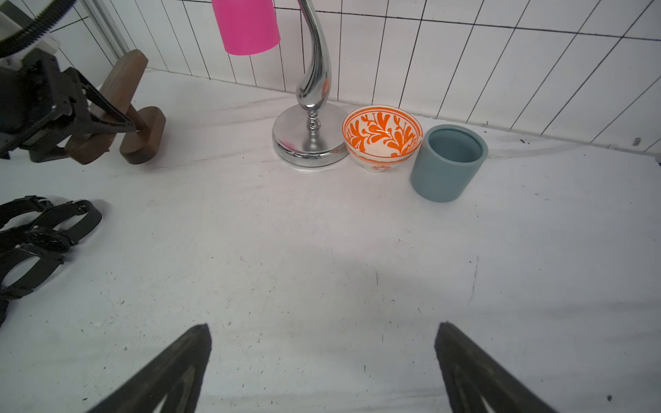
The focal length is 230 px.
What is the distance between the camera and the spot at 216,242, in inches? 11.9
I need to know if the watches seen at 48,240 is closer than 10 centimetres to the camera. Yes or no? no
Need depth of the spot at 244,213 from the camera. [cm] 32.9
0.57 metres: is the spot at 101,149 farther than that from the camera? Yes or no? no
